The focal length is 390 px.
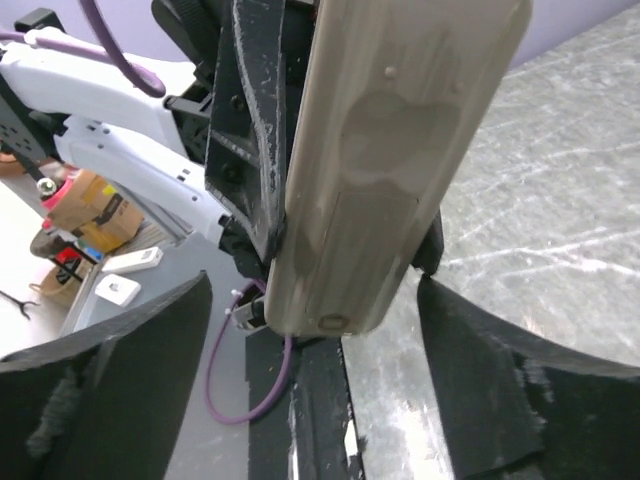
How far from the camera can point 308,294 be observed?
5.16 inches

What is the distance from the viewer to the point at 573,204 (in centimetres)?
41.6

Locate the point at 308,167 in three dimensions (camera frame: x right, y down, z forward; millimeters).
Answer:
(-5, -19, 106)

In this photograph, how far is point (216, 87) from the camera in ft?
0.537

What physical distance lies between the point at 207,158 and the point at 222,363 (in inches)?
15.47

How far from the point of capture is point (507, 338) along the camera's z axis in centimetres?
8.8

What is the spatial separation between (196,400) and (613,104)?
24.87 inches

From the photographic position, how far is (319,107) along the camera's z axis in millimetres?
95

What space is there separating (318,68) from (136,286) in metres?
0.736

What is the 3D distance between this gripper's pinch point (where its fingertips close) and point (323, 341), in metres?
0.320

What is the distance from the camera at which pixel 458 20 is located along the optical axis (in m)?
0.083

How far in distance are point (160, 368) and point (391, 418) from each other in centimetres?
30.4

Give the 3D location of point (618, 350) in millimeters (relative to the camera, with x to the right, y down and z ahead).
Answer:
(232, 90, 310)

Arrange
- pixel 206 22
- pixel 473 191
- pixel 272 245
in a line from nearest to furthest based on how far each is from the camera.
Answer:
1. pixel 272 245
2. pixel 206 22
3. pixel 473 191

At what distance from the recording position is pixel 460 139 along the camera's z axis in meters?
0.099

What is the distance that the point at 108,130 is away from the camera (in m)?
0.415

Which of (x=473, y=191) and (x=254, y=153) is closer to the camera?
(x=254, y=153)

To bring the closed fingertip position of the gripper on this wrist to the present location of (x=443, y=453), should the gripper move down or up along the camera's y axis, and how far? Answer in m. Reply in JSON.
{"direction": "down", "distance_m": 0.159}

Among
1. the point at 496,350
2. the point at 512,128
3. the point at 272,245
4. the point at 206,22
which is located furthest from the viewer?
the point at 512,128

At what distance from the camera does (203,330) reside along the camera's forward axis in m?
0.143

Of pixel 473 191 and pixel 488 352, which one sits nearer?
pixel 488 352

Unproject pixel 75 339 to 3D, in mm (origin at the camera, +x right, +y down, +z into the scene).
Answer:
(-57, 23, 88)

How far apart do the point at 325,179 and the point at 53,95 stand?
357 millimetres

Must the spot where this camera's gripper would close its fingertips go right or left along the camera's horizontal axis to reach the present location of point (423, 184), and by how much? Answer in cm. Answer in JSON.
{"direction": "right", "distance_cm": 3.1}

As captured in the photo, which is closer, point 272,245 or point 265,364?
point 272,245

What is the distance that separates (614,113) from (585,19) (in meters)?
0.269

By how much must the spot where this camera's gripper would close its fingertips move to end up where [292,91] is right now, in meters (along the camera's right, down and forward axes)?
(-0.011, -0.087, 0.035)
